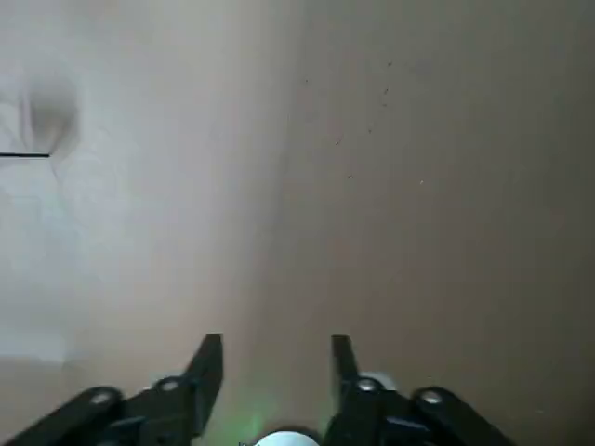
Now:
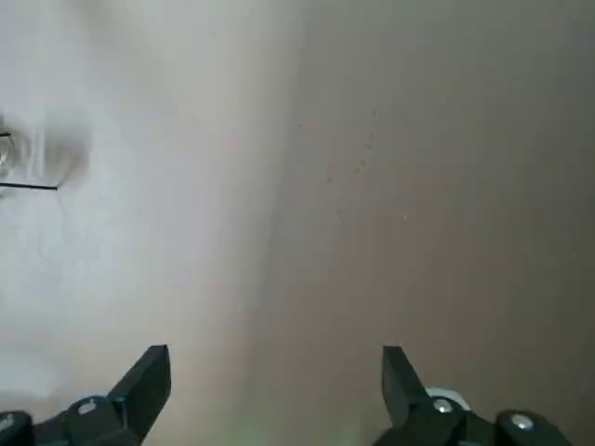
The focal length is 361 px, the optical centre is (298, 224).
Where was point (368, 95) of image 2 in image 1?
[383, 44]
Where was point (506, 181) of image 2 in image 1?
[535, 142]
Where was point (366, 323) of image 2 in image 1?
[376, 293]
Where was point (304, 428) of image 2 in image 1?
[312, 392]
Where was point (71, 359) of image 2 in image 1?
[80, 325]
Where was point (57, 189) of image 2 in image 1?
[49, 156]
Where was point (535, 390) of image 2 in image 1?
[548, 359]
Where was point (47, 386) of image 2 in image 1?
[60, 351]
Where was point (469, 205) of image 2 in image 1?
[491, 169]
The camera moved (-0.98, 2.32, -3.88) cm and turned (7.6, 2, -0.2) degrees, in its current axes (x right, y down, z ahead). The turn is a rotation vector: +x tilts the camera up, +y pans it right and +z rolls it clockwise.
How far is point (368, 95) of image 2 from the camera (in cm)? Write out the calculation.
Same point in image 1: (383, 44)
Lens distortion: small
Without the rotation = (383, 44) rotated by (-7.6, -2, 0.2) degrees = (366, 102)
Disparity in y = 102 - 95 = 7 px, too small to triangulate
Depth ≈ 58.1 cm
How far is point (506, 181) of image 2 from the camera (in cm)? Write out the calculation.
Same point in image 1: (535, 142)
Lens distortion: small
Without the rotation = (535, 142) rotated by (-7.6, -2, 0.2) degrees = (513, 193)
Disparity in y = 193 - 181 = 12 px
Pixels from centre = 193 - 224 = -31 px
Depth = (focal length · move down - pixels from centre · move ahead) / disparity = (361 · 2.32 - (-31) · (-3.88)) / 12 = (837.52 - 120.28) / 12 = 717.24 / 12 = 59.8 cm
